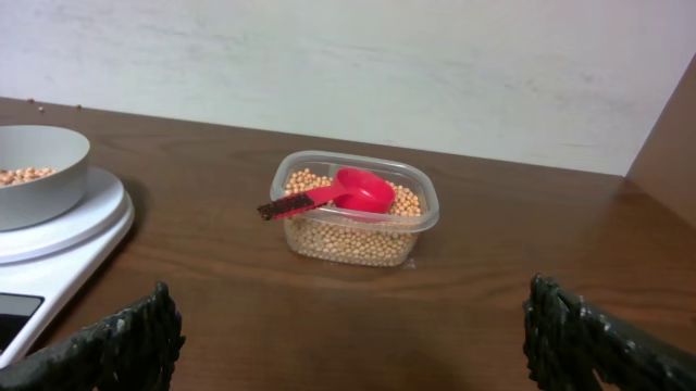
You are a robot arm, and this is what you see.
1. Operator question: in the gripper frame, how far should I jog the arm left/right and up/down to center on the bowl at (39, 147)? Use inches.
left 11.4 inches, down 1.0 inches
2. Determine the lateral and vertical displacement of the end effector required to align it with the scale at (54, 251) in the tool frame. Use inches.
left 9.2 inches, down 3.4 inches
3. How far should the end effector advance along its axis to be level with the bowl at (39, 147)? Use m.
0.243 metres
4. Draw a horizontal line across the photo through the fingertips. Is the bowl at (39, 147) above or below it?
above
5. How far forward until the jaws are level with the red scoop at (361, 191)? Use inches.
9.8 inches
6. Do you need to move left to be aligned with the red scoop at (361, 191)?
no
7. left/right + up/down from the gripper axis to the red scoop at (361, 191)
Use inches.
right 0.6 inches, down 2.9 inches
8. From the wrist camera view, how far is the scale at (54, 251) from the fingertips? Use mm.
296 millimetres
